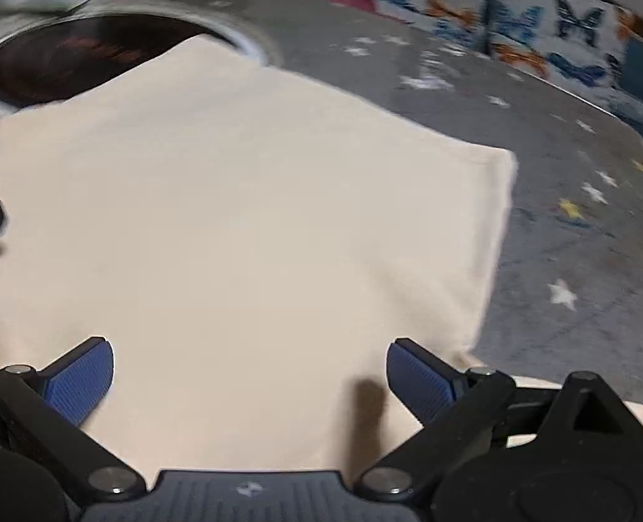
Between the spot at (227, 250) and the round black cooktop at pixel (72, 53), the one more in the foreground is the spot at (227, 250).
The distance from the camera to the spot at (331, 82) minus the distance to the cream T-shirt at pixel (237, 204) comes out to 14 centimeters.
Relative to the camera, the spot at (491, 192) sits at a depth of 29 centimeters.
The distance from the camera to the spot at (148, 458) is 13 centimeters.
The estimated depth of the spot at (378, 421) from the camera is 16 centimeters.
